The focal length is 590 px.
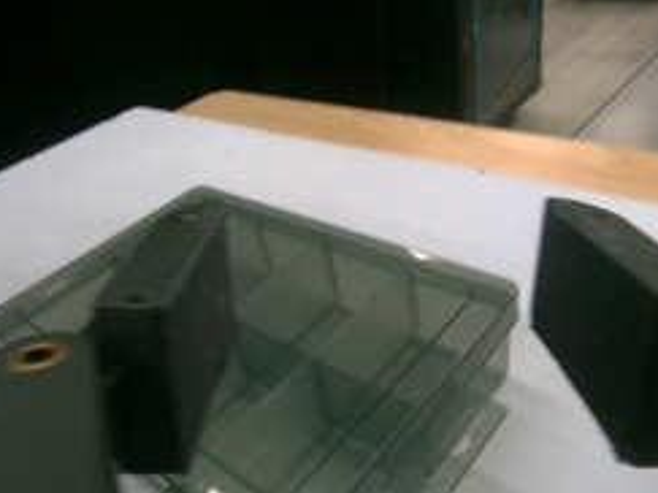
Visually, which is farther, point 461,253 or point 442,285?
point 461,253

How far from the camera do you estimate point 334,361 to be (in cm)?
21.1

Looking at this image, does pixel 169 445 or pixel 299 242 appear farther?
pixel 299 242

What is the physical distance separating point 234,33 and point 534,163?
0.942 meters

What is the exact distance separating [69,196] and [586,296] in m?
0.460

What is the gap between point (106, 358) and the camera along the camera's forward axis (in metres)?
0.078

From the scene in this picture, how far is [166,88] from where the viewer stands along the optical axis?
3.613 ft

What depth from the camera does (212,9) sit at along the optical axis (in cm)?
115.8

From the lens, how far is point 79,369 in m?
0.070

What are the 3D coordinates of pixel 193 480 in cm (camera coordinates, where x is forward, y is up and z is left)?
(17.3, -7.0, 4.0)

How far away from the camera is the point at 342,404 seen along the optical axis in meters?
0.218

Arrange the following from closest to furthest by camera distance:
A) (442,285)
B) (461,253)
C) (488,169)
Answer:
(442,285) → (461,253) → (488,169)

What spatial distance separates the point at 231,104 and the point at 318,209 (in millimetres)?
303

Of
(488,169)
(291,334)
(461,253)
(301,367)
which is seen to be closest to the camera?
(301,367)

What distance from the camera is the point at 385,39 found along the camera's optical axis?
4.706 feet

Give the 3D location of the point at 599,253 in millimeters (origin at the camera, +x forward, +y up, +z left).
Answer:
(88, -1, -41)

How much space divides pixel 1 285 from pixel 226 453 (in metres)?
0.261

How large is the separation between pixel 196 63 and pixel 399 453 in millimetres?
1101

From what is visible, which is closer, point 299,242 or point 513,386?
point 513,386

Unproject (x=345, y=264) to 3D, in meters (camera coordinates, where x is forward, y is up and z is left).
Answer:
(0.278, -0.008, -0.008)

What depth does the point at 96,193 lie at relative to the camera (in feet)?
1.541

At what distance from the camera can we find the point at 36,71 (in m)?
0.892

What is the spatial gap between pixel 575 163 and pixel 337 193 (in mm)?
174
